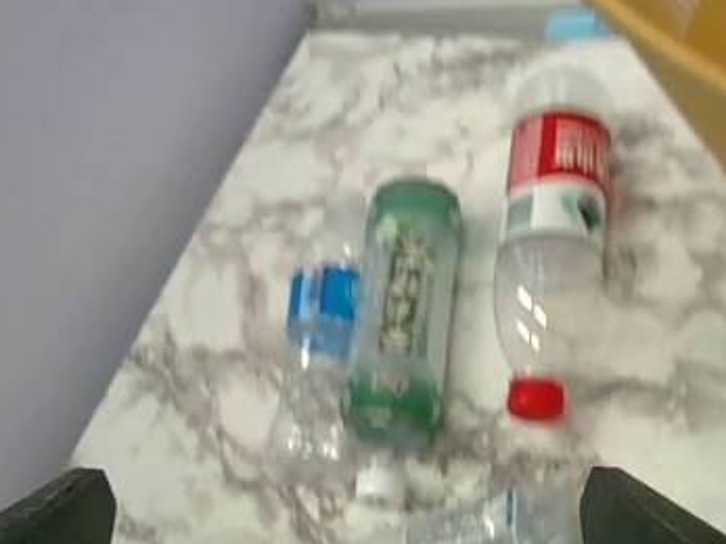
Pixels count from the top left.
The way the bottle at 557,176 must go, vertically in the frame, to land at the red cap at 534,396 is down.
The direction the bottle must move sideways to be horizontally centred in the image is left.
